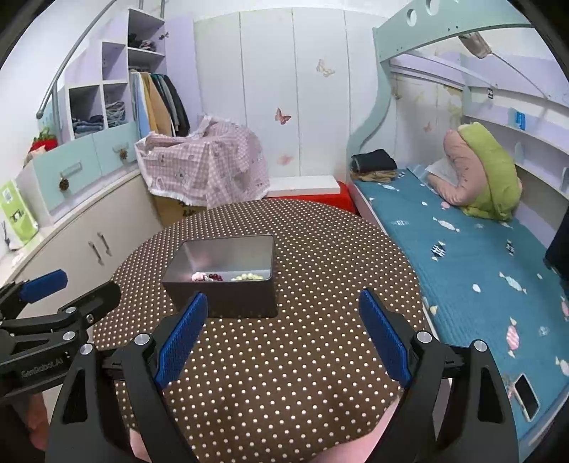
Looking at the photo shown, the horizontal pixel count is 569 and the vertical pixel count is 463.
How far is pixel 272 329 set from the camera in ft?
0.848

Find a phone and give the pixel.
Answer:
[526,395]

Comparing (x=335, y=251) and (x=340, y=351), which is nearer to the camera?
(x=340, y=351)

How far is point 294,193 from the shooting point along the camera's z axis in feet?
4.992

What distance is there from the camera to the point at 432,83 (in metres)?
1.144

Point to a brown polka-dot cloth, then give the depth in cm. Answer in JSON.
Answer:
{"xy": [284, 356], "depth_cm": 22.5}

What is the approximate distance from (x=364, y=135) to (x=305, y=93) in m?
0.555

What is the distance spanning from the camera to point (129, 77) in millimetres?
839

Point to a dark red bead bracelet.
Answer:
[215, 276]

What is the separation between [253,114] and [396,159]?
4.008 ft

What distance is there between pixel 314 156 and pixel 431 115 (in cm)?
111.4

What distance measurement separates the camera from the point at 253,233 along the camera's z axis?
45.5cm

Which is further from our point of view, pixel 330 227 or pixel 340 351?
pixel 330 227

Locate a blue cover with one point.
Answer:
(479, 270)

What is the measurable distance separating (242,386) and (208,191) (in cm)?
94.2

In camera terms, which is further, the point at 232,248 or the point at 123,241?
the point at 123,241

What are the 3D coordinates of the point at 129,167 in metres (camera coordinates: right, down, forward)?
(-0.871, -0.408, 1.019)

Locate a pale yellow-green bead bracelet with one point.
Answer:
[248,276]

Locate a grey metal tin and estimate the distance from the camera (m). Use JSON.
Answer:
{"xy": [227, 295], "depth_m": 0.252}

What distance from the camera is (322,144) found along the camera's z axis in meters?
1.606

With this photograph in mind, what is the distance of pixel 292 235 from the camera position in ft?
1.429

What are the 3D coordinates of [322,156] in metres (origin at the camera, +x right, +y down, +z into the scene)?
(0.340, -0.649, 1.658)

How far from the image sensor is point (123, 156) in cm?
94.4
